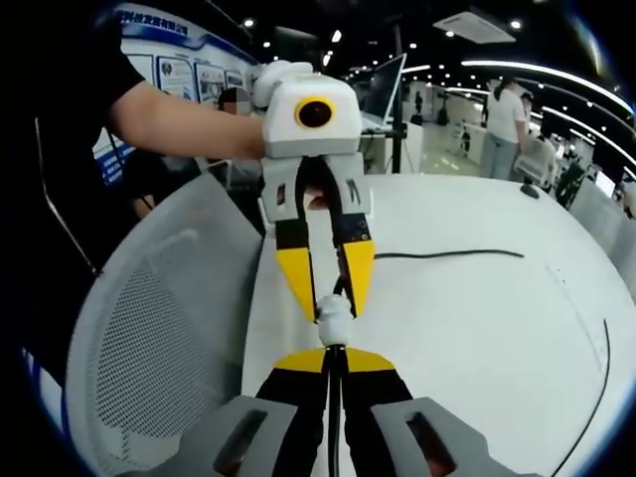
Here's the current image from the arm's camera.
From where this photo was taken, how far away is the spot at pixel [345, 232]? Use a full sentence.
The camera is separated from the spot at pixel [345, 232] by 14.3 centimetres.

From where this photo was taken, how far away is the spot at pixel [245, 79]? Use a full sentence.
The camera is separated from the spot at pixel [245, 79] by 308.0 centimetres.

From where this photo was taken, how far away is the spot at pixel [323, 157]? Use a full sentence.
The camera is separated from the spot at pixel [323, 157] by 17.0 centimetres.

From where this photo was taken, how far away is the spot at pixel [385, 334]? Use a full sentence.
The camera is separated from the spot at pixel [385, 334] by 22.5 centimetres.

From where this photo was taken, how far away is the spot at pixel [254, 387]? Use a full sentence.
The camera is separated from the spot at pixel [254, 387] by 18.0 centimetres.

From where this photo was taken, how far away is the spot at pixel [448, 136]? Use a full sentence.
The camera is separated from the spot at pixel [448, 136] by 366.4 centimetres.

